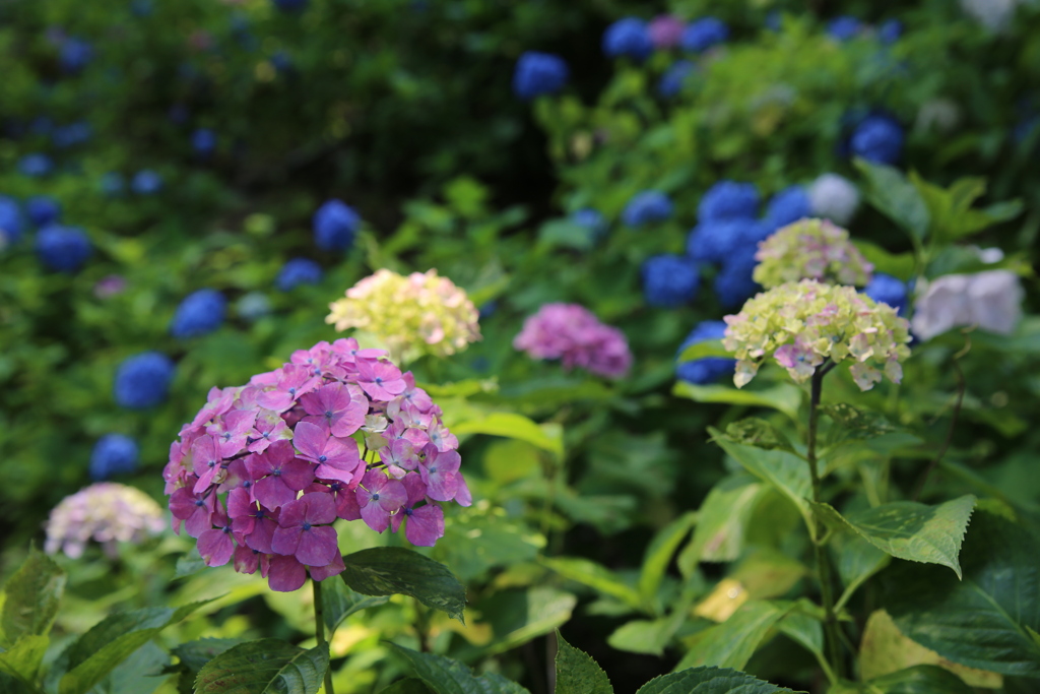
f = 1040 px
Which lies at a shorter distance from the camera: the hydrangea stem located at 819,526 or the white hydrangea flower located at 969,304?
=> The hydrangea stem
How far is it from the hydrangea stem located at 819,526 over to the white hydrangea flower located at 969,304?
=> 43.0 centimetres
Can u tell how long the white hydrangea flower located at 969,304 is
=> 11.4 centimetres
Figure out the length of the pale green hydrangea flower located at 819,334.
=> 11.8 centimetres
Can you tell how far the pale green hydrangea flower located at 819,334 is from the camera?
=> 66.4 centimetres
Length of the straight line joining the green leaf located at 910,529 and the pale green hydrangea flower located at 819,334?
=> 13.5 centimetres
